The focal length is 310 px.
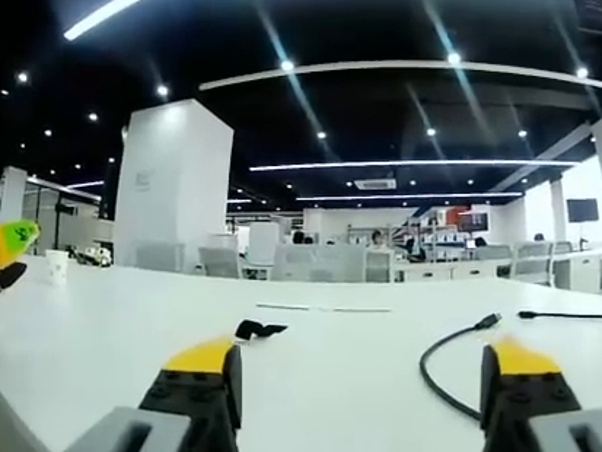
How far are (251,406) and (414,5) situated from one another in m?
2.985

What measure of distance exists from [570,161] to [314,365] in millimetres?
6533

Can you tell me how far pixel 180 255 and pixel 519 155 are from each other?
19.285 ft

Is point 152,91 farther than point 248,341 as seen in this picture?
Yes

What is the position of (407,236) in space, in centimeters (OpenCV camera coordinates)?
(188.5, 21.4, 524.9)

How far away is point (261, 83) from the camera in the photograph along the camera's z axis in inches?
140.14

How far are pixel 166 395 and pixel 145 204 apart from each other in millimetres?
3516

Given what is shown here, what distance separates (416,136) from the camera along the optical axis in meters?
4.609

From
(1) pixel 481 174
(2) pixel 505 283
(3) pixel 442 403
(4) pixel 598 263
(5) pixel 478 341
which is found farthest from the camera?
(1) pixel 481 174

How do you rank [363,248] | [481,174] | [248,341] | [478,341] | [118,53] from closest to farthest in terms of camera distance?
1. [478,341]
2. [248,341]
3. [363,248]
4. [118,53]
5. [481,174]

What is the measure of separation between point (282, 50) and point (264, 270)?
2270 millimetres

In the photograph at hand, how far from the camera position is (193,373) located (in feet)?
0.318

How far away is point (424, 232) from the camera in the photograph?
5204mm

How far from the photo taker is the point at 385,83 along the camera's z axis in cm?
339.7

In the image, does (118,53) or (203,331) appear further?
(118,53)

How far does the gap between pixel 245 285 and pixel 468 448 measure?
3.435 ft

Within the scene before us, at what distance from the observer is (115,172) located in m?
3.558

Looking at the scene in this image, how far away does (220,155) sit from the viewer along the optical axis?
12.653 feet

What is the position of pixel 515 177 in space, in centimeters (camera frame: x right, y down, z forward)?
(400.0, -87.3, 471.1)

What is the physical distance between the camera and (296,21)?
2474 millimetres

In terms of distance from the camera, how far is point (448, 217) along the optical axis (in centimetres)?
512.5

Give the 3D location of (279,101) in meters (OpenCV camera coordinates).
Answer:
(-0.340, -1.670, 3.926)

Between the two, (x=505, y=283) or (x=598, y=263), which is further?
(x=598, y=263)
